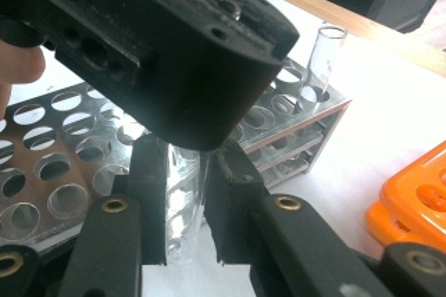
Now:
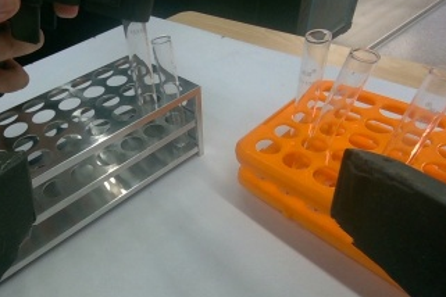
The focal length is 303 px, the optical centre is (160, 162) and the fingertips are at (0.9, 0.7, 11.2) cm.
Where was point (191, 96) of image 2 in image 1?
[335, 110]
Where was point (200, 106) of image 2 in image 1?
[337, 123]
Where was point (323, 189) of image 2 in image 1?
out of view
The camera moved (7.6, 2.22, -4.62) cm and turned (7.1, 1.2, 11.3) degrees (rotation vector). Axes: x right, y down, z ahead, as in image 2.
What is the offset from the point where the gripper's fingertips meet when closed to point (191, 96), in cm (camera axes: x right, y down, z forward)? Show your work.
Match in image 1: (335, 110)
Lens distortion: small
Corrected for the turn = (335, 110) rotated by (-7.1, -1.2, -11.3) degrees = (314, 117)
Disparity in x = 314 − 191 = 123 px
Pixels from centre = 314 − 160 = 154 px
Depth = (focal length × move right − pixels from centre × move ahead) ÷ disparity = (303 × 7.6 − 154 × (-4.62)) ÷ 123 = (2302.8 − (-711.48)) ÷ 123 = 3014.28 ÷ 123 = 24.5 cm
Right of the camera = (x − centre x) × depth ÷ focal length = (191 − 160) × 24.5 ÷ 303 = 2.5 cm
Down from the camera = (y − centre y) × depth ÷ focal length = (96 − 162) × 24.5 ÷ 303 = -5.3 cm
Offset = (right, down, depth) − fingertips = (2.5, -5.3, 24.5) − (0.9, 0.7, 11.2) = (1.6, -6.0, 13.3) cm
If I closed now, would that point be between the fingertips? no
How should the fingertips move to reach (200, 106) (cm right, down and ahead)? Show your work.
Match in image 1: (337, 123)
Lens distortion: small
Corrected for the turn = (337, 123) rotated by (-7.1, -1.2, -11.3) degrees = (319, 128)
Disparity in x = 319 − 200 = 119 px
Pixels from centre = 319 − 160 = 159 px
Depth = (focal length × move right − pixels from centre × move ahead) ÷ disparity = (303 × 7.6 − 159 × (-4.62)) ÷ 119 = (2302.8 − (-734.58)) ÷ 119 = 3037.38 ÷ 119 = 25.5 cm
Right of the camera = (x − centre x) × depth ÷ focal length = (200 − 160) × 25.5 ÷ 303 = 3.4 cm
Down from the camera = (y − centre y) × depth ÷ focal length = (106 − 162) × 25.5 ÷ 303 = -4.7 cm
Offset = (right, down, depth) − fingertips = (3.4, -4.7, 25.5) − (0.9, 0.7, 11.2) = (2.5, -5.4, 14.3) cm
If I closed now, would that point be between the fingertips? no
